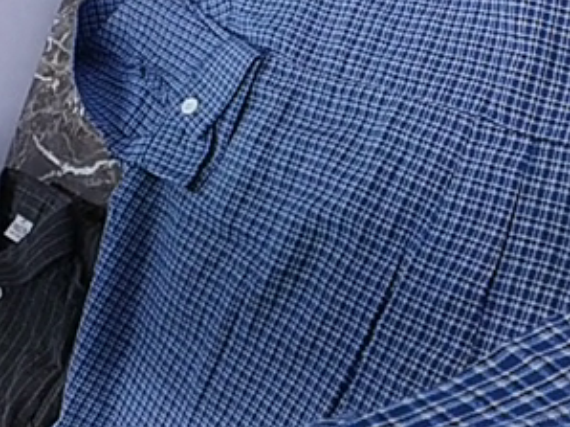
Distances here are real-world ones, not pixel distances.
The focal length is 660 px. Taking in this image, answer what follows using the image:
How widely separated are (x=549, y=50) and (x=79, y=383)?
0.36 m

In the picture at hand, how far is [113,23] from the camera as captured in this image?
21.14 inches

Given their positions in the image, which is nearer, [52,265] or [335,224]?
[335,224]

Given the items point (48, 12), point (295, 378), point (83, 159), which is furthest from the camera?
point (48, 12)

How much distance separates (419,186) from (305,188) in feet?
0.25

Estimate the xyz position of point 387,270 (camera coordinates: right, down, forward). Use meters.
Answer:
(0.052, 0.029, 0.330)

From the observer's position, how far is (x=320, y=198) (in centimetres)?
36.4

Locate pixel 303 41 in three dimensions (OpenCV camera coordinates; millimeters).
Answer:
(12, -108, 403)

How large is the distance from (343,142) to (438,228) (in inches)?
3.24

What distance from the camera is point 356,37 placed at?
380 millimetres

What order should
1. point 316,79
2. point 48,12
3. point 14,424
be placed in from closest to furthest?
point 316,79, point 14,424, point 48,12

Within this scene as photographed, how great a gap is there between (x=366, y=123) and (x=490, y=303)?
127mm

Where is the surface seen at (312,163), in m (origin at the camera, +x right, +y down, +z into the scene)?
(0.016, -0.029, 0.379)

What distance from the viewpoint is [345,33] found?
0.38m

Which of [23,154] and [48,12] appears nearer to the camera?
[23,154]

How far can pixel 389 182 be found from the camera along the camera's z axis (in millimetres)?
341

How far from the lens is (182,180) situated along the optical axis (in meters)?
0.43

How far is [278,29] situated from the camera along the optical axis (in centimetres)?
41.2

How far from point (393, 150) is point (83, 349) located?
0.827 ft

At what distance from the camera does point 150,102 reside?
0.48 metres

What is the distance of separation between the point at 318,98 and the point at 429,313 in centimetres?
15.1

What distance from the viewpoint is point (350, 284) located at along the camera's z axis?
34.2 centimetres

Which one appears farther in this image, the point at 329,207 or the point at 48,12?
the point at 48,12
